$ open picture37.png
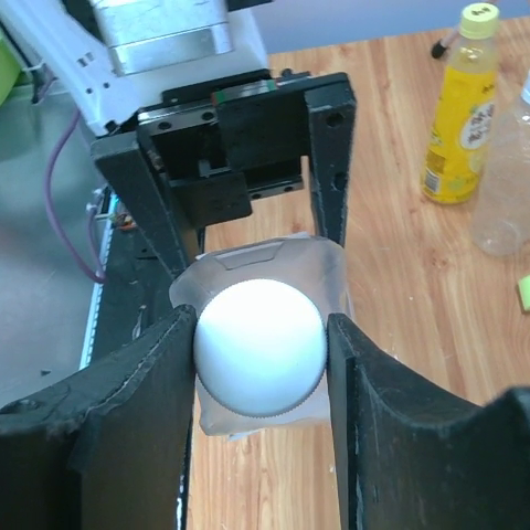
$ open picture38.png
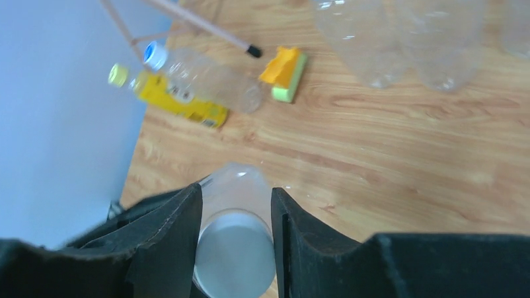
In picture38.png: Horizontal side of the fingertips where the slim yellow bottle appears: left
